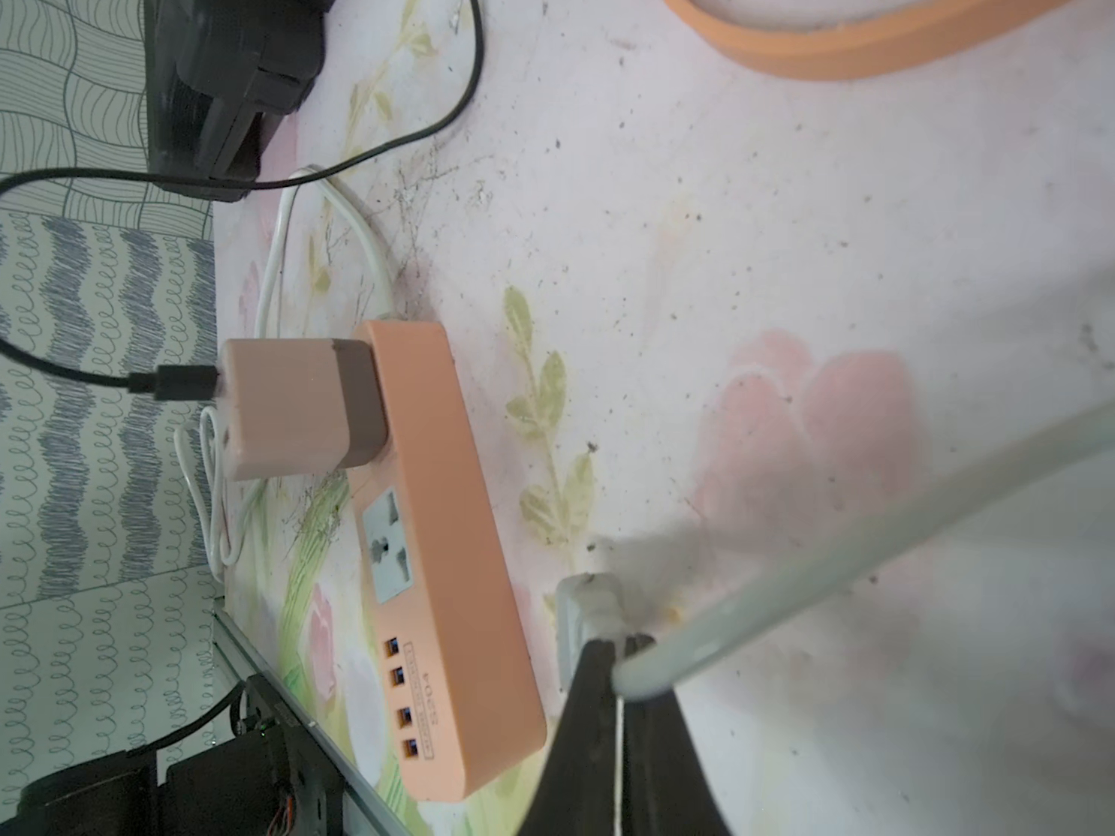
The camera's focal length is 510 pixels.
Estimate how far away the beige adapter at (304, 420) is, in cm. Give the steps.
True size ≈ 4.4 cm
Edge pixels: (300, 339), (307, 473)
Apparent size = √((307 − 300)² + (473 − 339)²) = 134 px
Distance = focal length × true size ÷ apparent size = 510 × 4.4 ÷ 134 = 16.7 cm
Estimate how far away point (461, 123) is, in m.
0.207
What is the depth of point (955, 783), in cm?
9.2
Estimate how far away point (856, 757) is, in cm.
10.4
